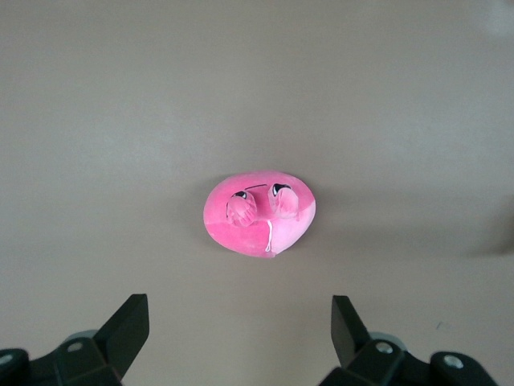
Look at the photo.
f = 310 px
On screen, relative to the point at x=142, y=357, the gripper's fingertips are higher.
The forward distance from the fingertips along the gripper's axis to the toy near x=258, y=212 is 30 centimeters.
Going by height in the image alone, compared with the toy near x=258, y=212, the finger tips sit lower.
